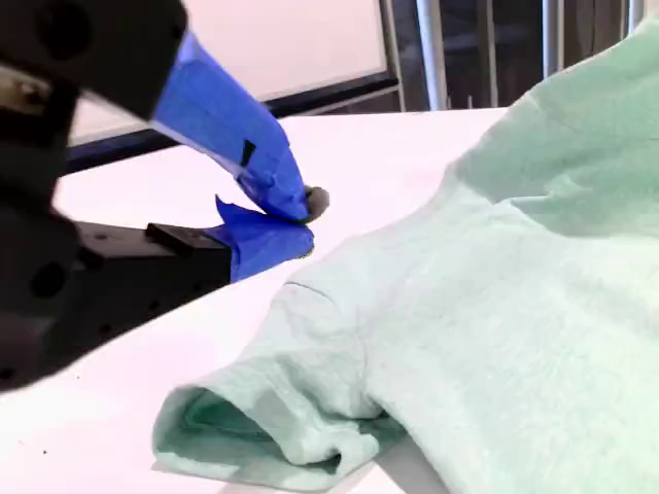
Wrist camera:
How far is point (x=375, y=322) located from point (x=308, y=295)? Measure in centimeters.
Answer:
That's roughly 3.9 centimetres.
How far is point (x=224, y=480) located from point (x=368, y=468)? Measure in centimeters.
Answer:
That's roughly 3.7 centimetres.
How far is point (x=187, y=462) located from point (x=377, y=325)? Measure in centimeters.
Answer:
That's roughly 7.2 centimetres.
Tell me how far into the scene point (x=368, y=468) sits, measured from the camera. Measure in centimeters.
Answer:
About 11.2 centimetres from the camera.
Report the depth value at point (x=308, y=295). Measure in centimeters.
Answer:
The camera is 18.7 centimetres from point (x=308, y=295).
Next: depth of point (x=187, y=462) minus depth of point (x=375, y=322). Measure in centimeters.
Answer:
Roughly -3.6 centimetres.
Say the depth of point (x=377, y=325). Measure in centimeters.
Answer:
Depth: 15.8 centimetres.
